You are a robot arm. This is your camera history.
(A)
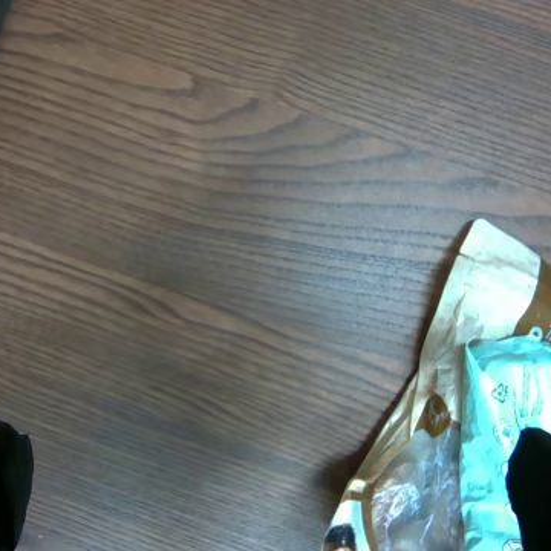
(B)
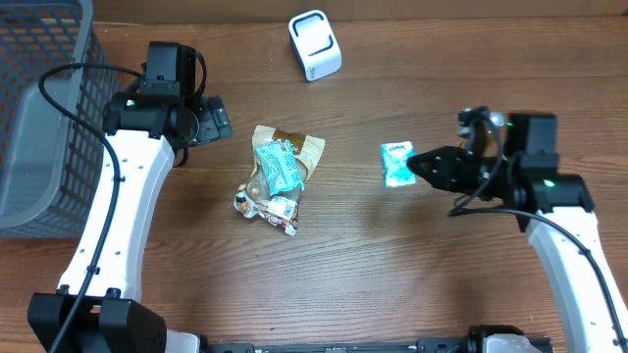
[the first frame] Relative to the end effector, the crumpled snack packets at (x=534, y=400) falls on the right.
